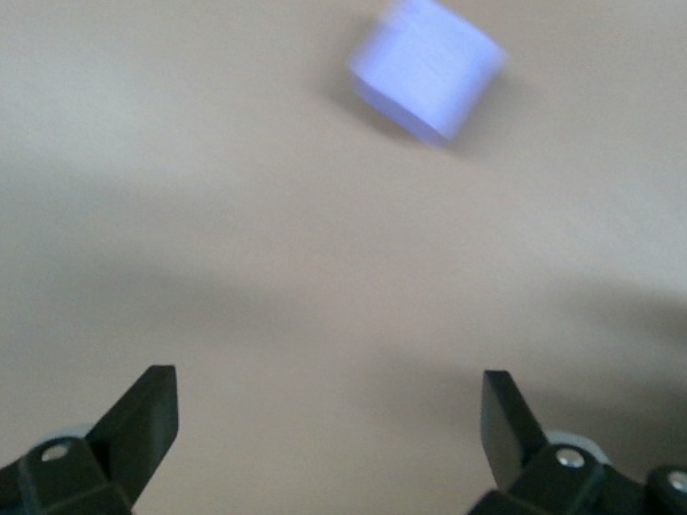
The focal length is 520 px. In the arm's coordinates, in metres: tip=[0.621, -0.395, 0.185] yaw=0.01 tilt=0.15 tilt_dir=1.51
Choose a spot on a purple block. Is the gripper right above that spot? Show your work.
Purple block: pixel (426, 66)
Spot straight below the gripper: (346, 306)
Gap right in the picture ≈ 0.050 m
Gap up in the picture ≈ 0.147 m
Picture right, in the arm's axes = (cos(yaw), sin(yaw)) = (cos(0.01), sin(0.01)) = (1.000, 0.010)
Picture up, in the arm's axes = (-sin(yaw), cos(yaw)) = (-0.010, 1.000)
Move = gap right × picture right + gap up × picture up = 0.050 × (1.000, 0.010) + 0.147 × (-0.010, 1.000) = (0.049, 0.147) m
Goal = tip + move = (0.621, -0.395) + (0.049, 0.147) = (0.670, -0.248) m
Distance to move = √(0.049² + 0.147²) = 0.155 m
Lined up (within 0.02 m)? 0.155 ≥ 0.02, so no
